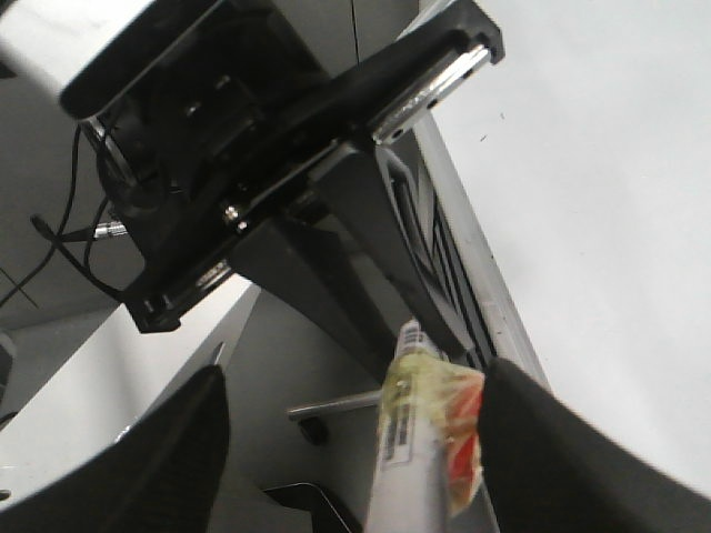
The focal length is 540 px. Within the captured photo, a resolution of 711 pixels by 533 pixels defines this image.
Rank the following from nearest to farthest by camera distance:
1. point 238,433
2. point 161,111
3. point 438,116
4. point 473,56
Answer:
point 473,56, point 161,111, point 438,116, point 238,433

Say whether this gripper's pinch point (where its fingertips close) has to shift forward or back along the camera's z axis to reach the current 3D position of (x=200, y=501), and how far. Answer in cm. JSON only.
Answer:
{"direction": "back", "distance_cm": 2.2}

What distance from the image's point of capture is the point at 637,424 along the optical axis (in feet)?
0.785

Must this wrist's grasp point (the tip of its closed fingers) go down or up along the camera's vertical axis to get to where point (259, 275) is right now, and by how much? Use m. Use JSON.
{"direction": "up", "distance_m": 0.025}

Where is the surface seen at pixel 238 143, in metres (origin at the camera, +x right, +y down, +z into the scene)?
(-0.036, -0.033, 0.159)

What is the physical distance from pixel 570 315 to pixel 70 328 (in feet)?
4.409

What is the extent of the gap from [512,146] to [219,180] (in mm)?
238

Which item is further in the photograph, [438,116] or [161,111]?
[438,116]

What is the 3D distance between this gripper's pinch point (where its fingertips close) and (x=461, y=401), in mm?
25

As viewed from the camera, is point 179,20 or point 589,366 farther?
point 589,366

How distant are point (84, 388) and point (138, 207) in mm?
338

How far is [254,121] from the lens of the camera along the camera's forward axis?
0.518 ft

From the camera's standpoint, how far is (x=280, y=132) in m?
0.158

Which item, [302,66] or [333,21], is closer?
[302,66]

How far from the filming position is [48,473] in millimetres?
436

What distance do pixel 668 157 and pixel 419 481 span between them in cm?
23.4

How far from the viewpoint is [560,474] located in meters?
0.078

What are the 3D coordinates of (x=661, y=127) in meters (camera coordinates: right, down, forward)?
(0.152, -0.064, 0.276)

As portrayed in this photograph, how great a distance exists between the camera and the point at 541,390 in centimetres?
9.9

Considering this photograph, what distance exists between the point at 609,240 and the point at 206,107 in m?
0.210

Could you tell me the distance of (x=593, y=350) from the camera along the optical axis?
0.868 feet

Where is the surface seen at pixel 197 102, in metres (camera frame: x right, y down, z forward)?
(-0.049, -0.046, 0.164)

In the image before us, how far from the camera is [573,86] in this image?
0.330m

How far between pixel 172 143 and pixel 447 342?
0.343ft

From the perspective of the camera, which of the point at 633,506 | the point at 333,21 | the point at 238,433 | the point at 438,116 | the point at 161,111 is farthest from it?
the point at 238,433

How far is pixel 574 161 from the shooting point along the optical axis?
1.017ft

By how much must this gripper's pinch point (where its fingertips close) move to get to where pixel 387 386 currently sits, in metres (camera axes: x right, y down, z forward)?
(0.006, 0.002, 0.022)
